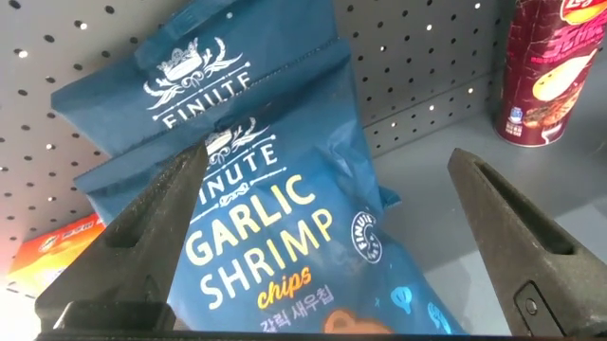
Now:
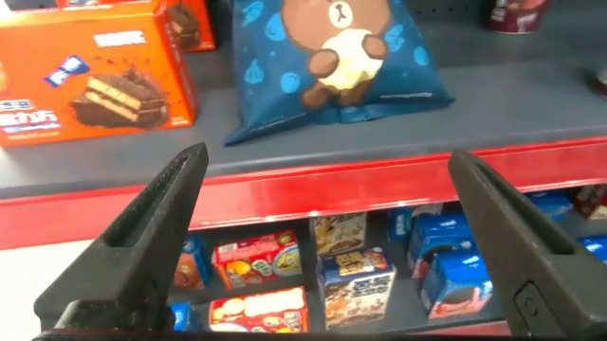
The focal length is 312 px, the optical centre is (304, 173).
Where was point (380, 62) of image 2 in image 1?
out of view
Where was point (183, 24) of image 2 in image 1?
hidden
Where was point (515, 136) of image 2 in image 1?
out of view
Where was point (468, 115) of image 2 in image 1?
out of view
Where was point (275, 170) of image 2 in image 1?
out of view
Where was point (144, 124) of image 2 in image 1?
out of view
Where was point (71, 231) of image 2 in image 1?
out of view
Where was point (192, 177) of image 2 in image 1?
on the gripper
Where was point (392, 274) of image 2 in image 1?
out of view
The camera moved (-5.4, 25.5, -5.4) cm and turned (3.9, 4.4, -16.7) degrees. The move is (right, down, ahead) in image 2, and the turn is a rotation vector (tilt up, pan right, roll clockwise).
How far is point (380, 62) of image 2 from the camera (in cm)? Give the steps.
Match in image 1: out of view, so can't triangulate
Depth by eye ≈ 23.9 cm
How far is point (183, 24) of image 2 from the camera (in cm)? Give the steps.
Match in image 1: hidden, so can't triangulate
Depth by eye ≈ 39.7 cm
